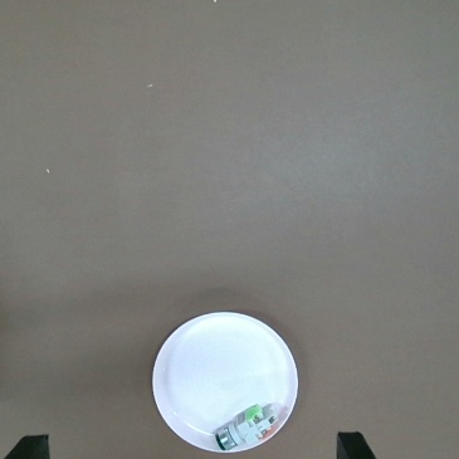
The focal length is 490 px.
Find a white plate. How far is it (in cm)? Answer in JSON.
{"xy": [224, 364], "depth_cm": 62.6}
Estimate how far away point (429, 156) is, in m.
0.594
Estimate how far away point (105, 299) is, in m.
0.627
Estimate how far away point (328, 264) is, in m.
0.613
